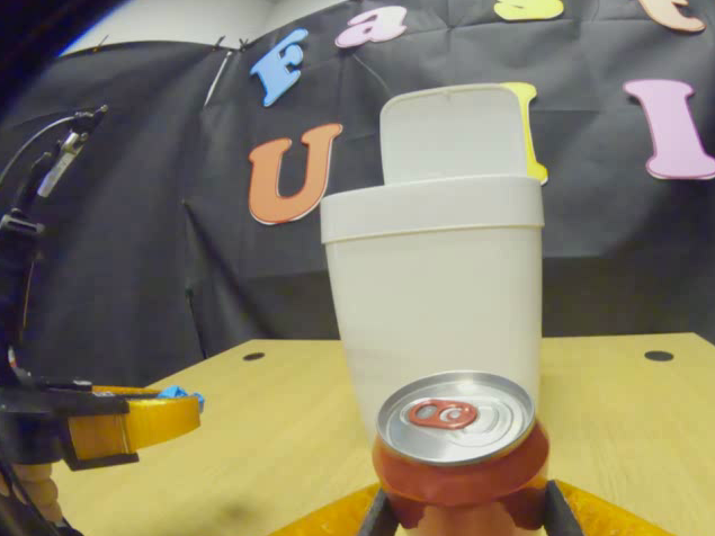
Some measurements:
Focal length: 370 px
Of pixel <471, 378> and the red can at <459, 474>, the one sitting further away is pixel <471, 378>.
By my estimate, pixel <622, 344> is 20.4 in from the camera.
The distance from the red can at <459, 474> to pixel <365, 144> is 34.2 in.
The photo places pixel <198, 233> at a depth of 43.3 in.
